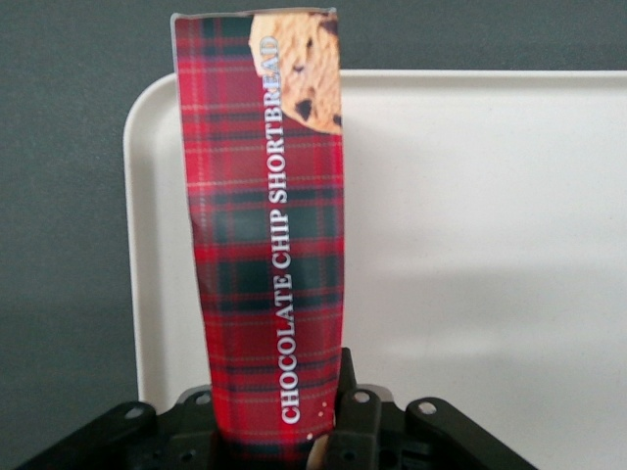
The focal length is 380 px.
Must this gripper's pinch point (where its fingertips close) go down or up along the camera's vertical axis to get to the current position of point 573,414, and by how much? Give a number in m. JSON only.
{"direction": "down", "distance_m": 0.046}

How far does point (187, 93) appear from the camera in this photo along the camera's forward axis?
3.52 inches

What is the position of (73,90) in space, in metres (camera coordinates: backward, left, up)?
(-0.184, 0.118, 0.073)

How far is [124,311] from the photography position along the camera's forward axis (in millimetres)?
193

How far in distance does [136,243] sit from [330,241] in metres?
0.12

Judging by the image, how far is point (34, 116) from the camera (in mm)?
183

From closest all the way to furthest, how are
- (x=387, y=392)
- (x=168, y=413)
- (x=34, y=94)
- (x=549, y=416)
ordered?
(x=168, y=413)
(x=387, y=392)
(x=34, y=94)
(x=549, y=416)

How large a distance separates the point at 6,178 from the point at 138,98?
0.08 meters

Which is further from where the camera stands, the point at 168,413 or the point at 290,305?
the point at 168,413

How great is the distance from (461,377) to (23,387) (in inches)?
9.01

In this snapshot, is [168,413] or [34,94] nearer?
[168,413]

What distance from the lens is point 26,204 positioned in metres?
0.19

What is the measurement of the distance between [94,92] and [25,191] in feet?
0.19

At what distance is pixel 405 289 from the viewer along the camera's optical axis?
0.20 m

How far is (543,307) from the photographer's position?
8.14 inches

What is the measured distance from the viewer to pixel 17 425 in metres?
0.19

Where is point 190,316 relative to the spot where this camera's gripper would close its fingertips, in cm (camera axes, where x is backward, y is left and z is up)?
(-2.9, 5.2, 1.4)

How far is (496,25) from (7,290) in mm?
283

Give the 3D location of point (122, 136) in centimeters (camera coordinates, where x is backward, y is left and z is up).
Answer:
(-18.7, 9.6, 5.1)

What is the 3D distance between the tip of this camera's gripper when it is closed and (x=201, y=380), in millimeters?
60

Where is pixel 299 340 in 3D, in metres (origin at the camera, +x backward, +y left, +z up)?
(-0.094, 0.004, -0.025)

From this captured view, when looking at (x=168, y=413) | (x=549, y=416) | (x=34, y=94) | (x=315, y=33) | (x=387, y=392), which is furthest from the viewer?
(x=549, y=416)

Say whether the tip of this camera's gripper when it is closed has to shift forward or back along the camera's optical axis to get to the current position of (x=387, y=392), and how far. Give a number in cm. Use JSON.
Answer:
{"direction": "back", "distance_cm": 2.2}

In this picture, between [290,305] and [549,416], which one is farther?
[549,416]

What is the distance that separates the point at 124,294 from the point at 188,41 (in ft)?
0.47

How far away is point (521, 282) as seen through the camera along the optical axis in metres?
0.20

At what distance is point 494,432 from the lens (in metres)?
0.21
